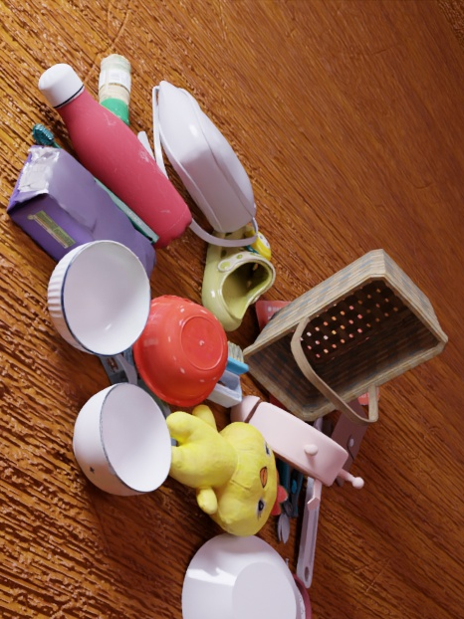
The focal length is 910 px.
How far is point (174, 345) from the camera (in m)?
1.006
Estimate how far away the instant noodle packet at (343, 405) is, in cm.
137.2
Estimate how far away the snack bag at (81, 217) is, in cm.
99.6
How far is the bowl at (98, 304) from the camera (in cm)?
94.5
